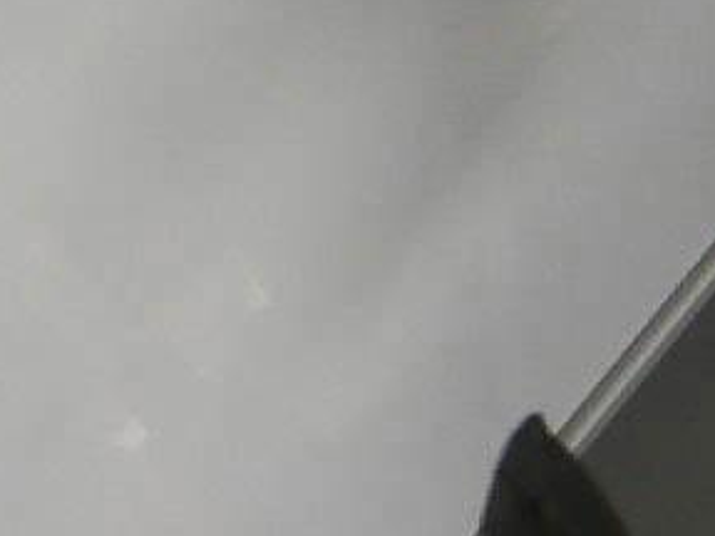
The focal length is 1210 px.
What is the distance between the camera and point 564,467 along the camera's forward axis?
11.0 cm

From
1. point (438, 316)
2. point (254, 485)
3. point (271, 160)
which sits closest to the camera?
point (271, 160)

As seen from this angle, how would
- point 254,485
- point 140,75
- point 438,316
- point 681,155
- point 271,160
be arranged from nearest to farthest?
point 140,75
point 271,160
point 254,485
point 438,316
point 681,155

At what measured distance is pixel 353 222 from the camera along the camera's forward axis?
0.402 meters

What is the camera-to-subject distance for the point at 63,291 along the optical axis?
34.1 cm

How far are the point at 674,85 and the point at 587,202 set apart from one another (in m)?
0.058

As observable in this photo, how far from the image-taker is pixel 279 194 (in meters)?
0.381

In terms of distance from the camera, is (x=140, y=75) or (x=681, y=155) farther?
(x=681, y=155)

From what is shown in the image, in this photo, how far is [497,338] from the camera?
45.8 centimetres

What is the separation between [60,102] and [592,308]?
9.48 inches

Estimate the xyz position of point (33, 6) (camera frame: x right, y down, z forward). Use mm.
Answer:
(-86, -70, 317)

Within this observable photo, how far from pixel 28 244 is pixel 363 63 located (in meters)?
0.125

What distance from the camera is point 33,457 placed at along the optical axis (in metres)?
0.346

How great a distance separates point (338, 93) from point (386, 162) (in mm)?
32

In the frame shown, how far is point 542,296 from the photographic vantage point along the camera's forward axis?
1.535 ft

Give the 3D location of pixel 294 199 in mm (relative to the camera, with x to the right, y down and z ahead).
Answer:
(-20, -22, 385)

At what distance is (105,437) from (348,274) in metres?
0.099

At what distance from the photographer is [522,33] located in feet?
1.410

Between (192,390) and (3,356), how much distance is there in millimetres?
66

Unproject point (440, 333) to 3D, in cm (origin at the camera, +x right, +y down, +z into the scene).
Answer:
(2.9, 2.3, 43.9)

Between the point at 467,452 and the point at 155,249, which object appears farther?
the point at 467,452

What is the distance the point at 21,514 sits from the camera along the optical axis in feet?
1.141

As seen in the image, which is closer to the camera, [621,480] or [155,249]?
[155,249]
